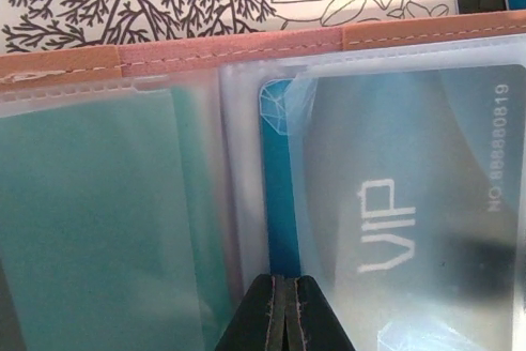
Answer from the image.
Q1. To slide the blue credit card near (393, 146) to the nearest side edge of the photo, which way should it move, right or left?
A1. Right.

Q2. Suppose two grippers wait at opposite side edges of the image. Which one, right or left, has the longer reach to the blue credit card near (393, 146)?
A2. Left.

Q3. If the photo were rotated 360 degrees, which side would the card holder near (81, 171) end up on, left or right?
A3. Left.

